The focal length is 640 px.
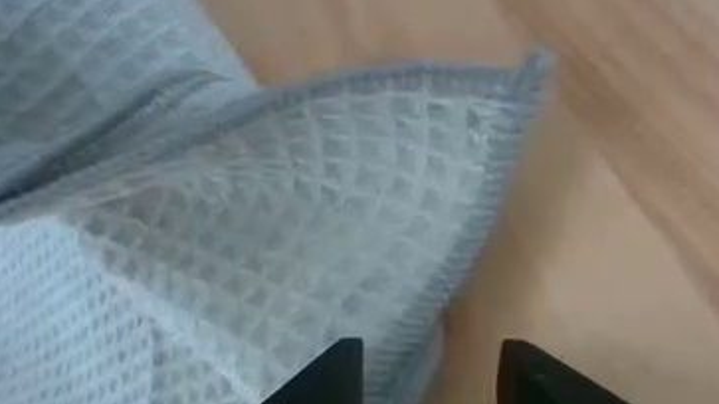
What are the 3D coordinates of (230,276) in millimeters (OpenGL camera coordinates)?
(-31, -18, -155)

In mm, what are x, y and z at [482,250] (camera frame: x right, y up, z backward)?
(28, -11, -145)

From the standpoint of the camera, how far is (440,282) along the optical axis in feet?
0.447

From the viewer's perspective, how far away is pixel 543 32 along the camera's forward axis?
0.147 m

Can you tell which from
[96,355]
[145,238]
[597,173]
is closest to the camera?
[597,173]

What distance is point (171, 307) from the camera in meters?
0.160

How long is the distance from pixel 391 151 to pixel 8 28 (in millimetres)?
104

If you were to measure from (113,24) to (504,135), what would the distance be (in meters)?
0.109

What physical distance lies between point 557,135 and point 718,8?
38mm

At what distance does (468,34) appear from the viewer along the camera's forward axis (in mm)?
160

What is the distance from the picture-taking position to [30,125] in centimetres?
16.5

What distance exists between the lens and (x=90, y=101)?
16.9 cm

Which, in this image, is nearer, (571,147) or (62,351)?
(571,147)

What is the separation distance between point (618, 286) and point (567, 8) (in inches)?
2.47

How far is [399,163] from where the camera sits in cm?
13.9

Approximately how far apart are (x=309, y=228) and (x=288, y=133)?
2.2 cm

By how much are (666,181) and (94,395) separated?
17.6 centimetres

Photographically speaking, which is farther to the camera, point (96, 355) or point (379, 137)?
point (96, 355)

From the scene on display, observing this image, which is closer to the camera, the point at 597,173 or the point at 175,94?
the point at 597,173

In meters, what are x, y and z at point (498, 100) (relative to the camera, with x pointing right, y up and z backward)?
(0.028, 0.020, -0.129)

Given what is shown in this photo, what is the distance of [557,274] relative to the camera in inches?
5.26

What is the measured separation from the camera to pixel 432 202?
137 millimetres

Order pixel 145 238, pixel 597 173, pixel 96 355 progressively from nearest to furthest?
pixel 597 173 → pixel 145 238 → pixel 96 355
